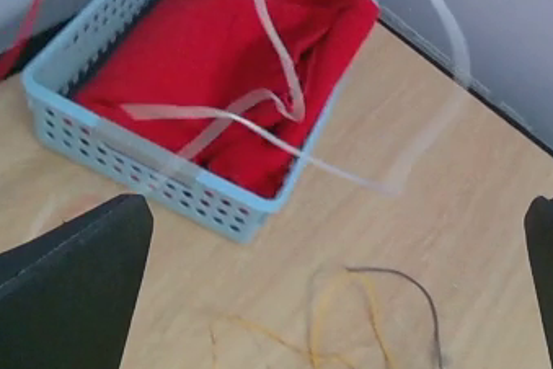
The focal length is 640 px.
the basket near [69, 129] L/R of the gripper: left
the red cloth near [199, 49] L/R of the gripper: left
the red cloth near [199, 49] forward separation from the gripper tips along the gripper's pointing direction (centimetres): 33.3
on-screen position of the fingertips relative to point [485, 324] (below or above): above
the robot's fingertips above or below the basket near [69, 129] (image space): below
